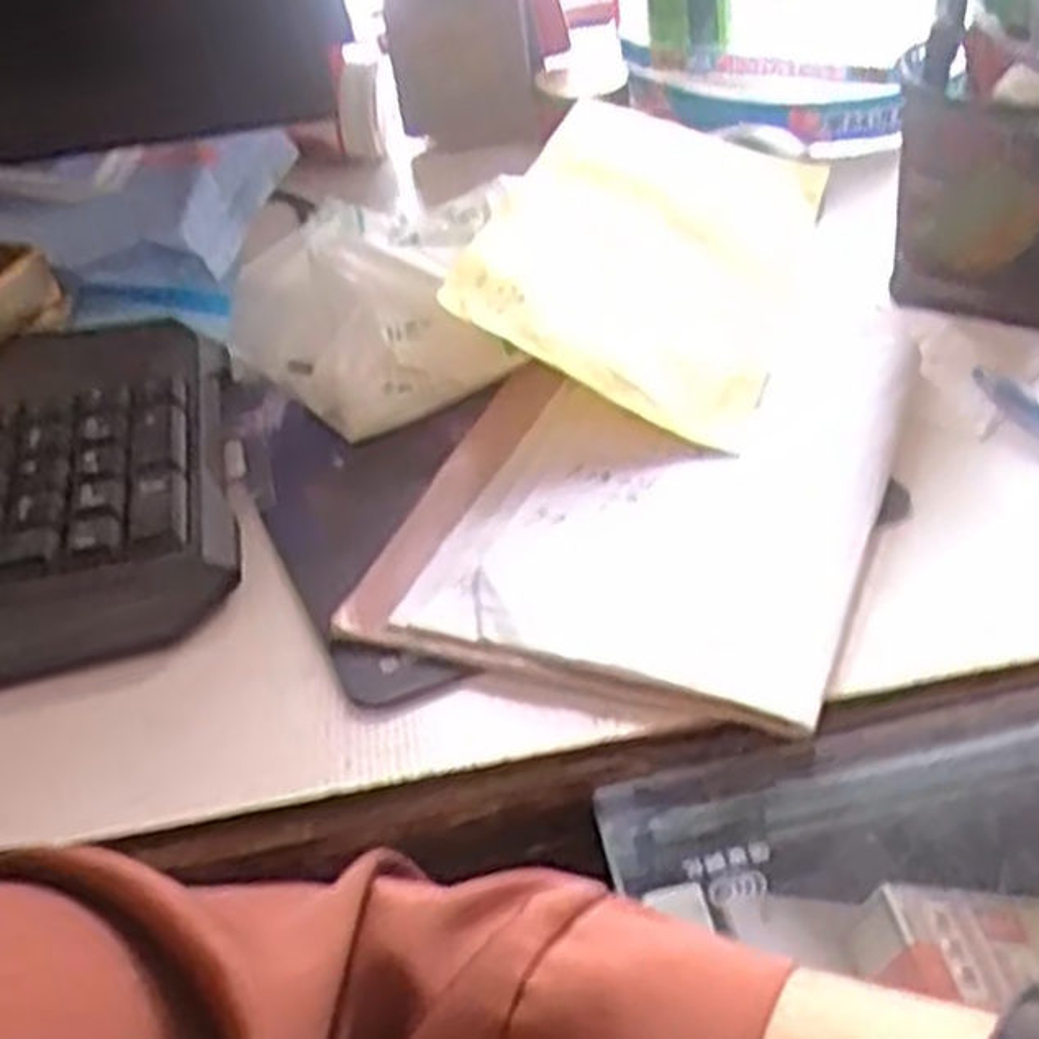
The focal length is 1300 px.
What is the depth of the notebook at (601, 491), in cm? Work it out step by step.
Opposite edges: (421, 501), (854, 610)
Real size ≈ 15.7 cm
Size in pixels = √((854 − 421)² + (610 − 501)²) = 447 px
Distance from the camera = focal length × real size ÷ size in pixels = 1300 × 15.7 ÷ 447 = 45.7 cm
